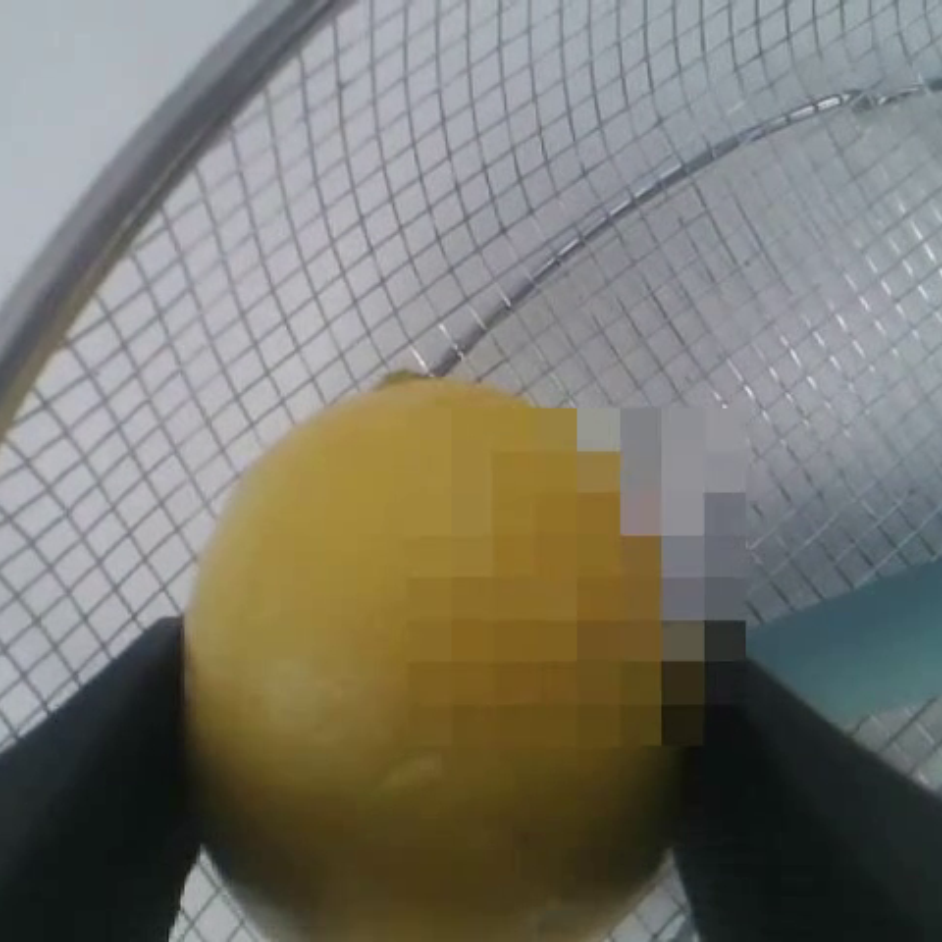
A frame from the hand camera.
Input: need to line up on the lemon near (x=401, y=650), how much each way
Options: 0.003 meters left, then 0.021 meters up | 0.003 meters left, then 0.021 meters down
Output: 0.003 meters left, then 0.021 meters up
